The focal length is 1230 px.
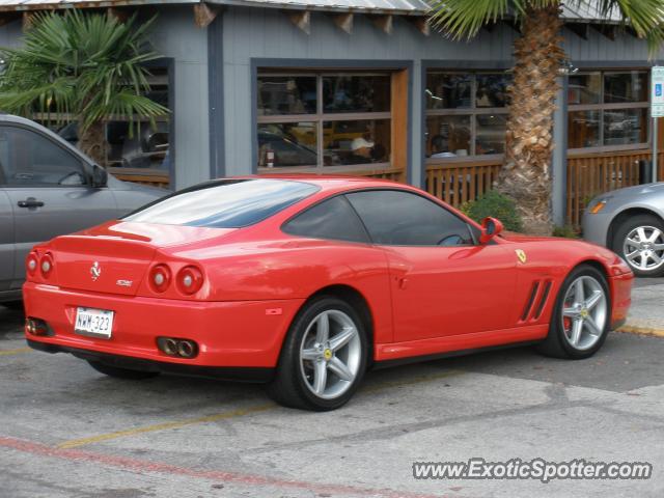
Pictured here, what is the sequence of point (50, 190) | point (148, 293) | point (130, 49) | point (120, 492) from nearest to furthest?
point (120, 492)
point (148, 293)
point (50, 190)
point (130, 49)

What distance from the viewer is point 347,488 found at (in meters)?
5.71

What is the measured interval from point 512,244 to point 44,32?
6980 millimetres

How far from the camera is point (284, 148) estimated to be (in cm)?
1463

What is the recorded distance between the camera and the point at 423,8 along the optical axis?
49.2 ft

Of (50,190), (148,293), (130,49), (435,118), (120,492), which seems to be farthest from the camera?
(435,118)

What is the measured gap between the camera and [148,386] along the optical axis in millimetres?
7945

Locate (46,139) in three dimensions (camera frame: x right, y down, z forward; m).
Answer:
(-2.41, -0.92, 10.35)

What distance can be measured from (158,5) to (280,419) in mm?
7640

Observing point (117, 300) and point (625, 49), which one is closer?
point (117, 300)

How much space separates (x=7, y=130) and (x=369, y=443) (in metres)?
4.96

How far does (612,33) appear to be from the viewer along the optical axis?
18.2 metres

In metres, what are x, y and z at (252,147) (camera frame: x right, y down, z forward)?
(-0.90, -1.14, 13.91)

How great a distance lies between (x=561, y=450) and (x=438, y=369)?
7.53 ft

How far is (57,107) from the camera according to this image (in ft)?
44.5

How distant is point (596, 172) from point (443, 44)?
3889mm

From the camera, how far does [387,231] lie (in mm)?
7812

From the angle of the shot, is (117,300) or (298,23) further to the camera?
(298,23)

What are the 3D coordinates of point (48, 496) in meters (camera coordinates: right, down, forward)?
(-1.28, 1.12, 5.54)

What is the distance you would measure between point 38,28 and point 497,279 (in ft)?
24.2

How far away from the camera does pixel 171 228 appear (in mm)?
7367

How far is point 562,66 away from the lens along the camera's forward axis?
16.5 m

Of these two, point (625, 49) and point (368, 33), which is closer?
point (368, 33)
